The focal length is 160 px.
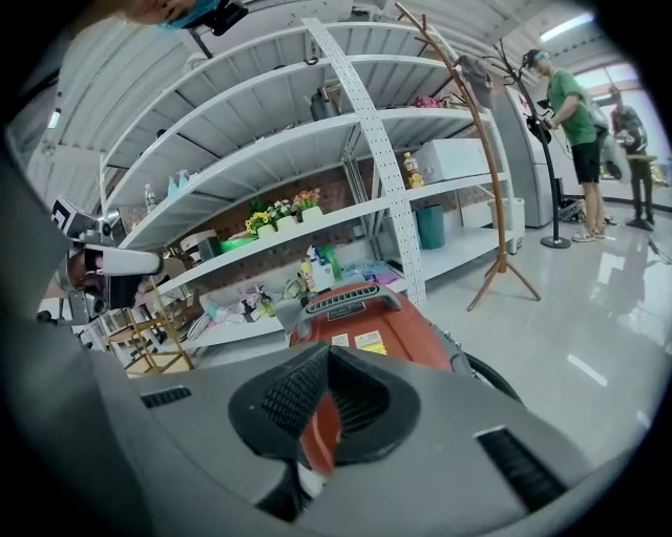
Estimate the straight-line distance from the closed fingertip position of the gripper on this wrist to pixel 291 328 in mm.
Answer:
367

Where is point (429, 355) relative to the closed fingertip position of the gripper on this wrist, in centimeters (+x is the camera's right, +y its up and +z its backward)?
(10.8, -3.7, -3.4)

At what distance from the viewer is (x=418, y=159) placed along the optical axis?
0.862m

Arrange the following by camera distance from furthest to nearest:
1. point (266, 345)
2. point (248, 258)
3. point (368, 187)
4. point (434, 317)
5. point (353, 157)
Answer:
point (248, 258)
point (368, 187)
point (353, 157)
point (266, 345)
point (434, 317)

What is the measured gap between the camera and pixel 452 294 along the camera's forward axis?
80.0 centimetres

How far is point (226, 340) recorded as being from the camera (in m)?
0.813

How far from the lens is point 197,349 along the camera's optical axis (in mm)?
1049

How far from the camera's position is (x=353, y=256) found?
1372mm

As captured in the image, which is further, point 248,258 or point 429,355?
point 248,258

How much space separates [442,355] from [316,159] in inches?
46.79

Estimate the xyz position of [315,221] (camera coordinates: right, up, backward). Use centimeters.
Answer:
(-7.9, 20.9, -67.9)

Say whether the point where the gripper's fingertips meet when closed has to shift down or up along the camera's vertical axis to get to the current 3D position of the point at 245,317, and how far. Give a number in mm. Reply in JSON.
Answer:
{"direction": "down", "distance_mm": 240}

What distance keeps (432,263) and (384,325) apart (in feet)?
2.756

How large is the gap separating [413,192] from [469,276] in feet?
2.302

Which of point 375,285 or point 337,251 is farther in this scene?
point 337,251

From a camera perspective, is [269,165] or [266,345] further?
[266,345]

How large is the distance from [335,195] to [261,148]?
775 mm

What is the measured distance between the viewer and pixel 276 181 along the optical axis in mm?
1126

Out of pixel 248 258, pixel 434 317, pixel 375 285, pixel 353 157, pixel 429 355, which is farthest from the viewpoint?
pixel 248 258

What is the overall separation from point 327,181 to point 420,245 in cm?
90.3

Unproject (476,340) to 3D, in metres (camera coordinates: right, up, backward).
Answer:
(0.573, -0.285, -0.481)

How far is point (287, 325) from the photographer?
1.421ft

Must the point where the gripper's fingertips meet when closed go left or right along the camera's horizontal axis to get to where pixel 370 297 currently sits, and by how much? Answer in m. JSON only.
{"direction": "right", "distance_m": 0.054}

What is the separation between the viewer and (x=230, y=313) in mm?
948

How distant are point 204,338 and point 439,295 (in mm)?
1518

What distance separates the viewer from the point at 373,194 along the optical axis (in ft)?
2.772

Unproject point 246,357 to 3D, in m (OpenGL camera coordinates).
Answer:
(-0.552, -0.555, -0.859)
